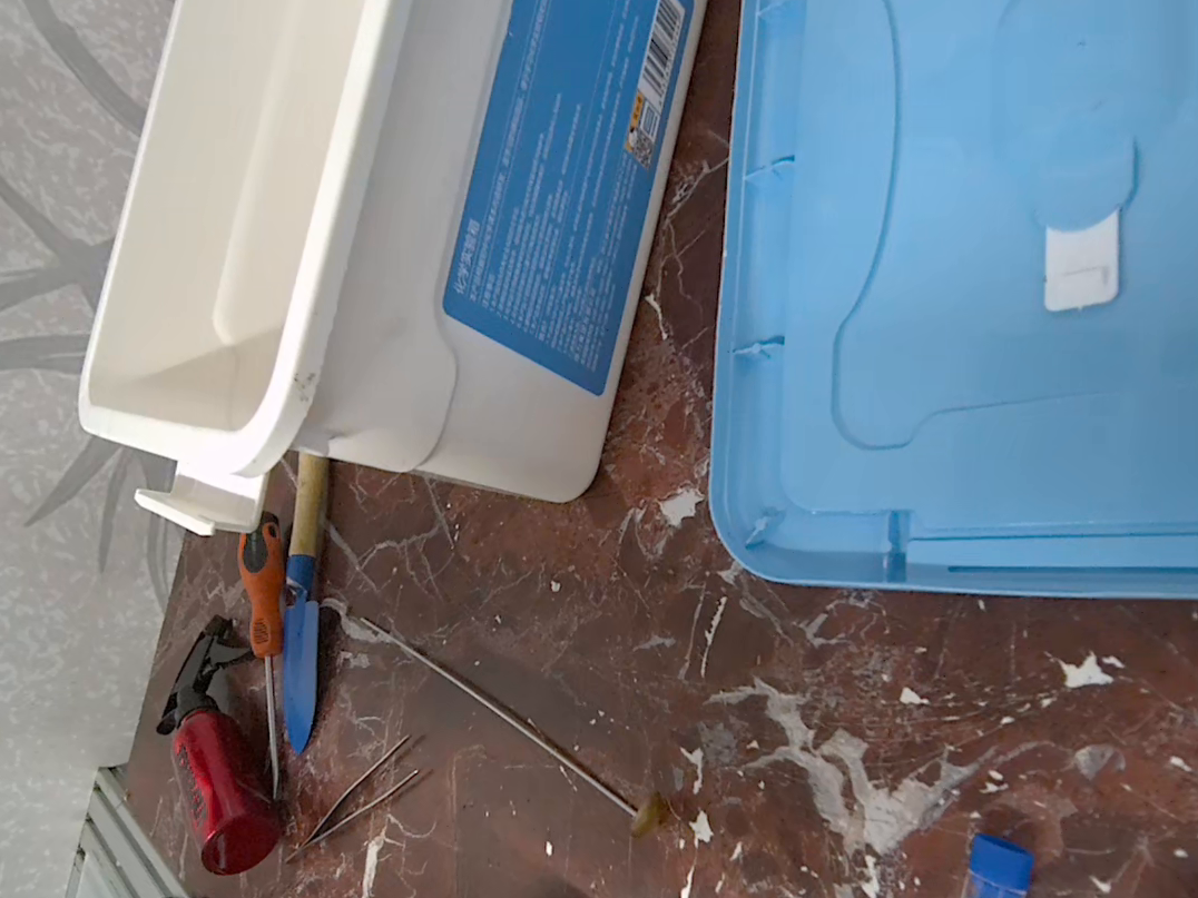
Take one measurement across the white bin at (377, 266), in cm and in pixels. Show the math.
True span ≈ 26.8 cm
Opposite edges: (146, 125), (648, 244)
Span in the image = √((648 - 146)² + (244 - 125)²) = 516 px
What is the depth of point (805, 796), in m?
0.272
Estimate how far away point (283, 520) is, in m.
0.578
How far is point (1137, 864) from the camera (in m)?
0.207
